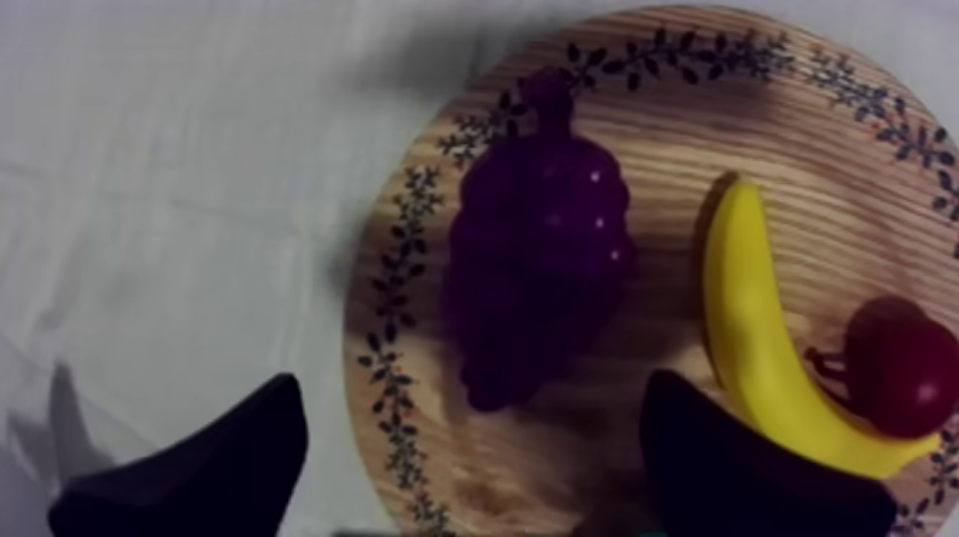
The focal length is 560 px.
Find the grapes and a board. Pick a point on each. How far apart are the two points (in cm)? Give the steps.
Grapes: at (541, 264), depth ≈ 18.0 cm
Board: at (798, 130), depth ≈ 18.9 cm
Difference across the image ≈ 11.6 cm
Depth difference = 18.9 - 18.0 = 0.9 cm
Total distance = √(difference across the image² + depth difference²) = √(11.6² + 0.9²) = 11.6 cm
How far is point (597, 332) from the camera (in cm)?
22.3
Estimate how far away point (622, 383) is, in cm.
22.6
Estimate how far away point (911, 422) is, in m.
0.161
